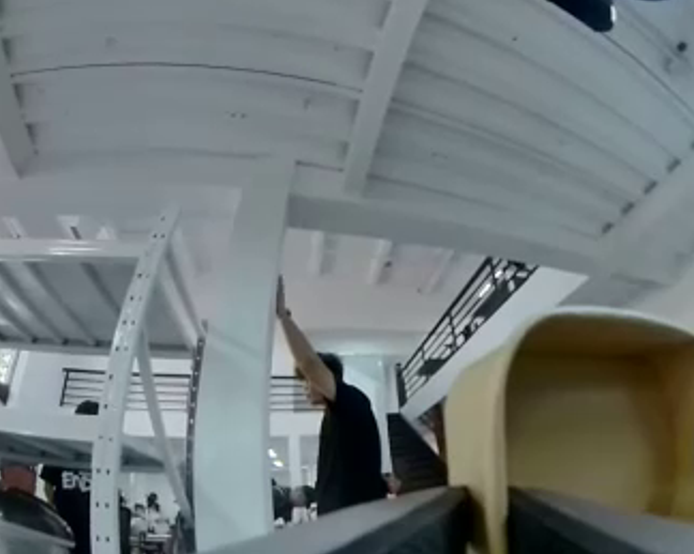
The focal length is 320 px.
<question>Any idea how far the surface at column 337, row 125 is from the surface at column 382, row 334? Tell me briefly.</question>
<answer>I'd say 18.1ft.</answer>
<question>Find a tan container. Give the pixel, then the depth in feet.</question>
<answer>column 609, row 424, 0.4ft</answer>
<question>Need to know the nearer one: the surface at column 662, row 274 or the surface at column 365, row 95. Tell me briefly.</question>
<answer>That's the surface at column 365, row 95.</answer>
